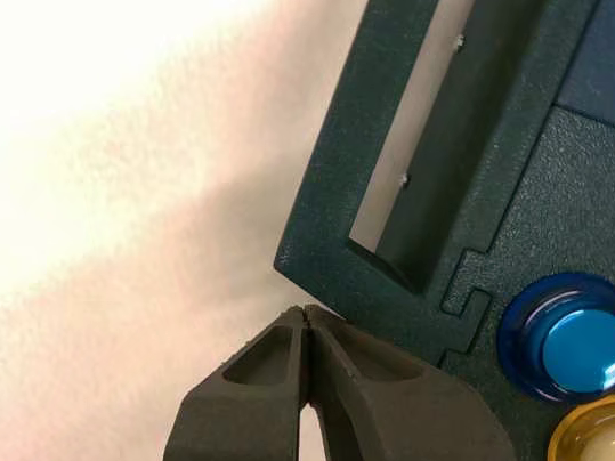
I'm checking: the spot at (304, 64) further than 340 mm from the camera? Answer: no
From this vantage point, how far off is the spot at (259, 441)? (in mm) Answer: 71 mm
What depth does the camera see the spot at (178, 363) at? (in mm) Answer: 212 mm
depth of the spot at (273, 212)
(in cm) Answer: 20.4 cm
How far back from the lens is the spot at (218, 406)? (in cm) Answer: 7.8 cm
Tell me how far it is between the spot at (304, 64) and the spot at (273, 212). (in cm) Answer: 6.0 cm
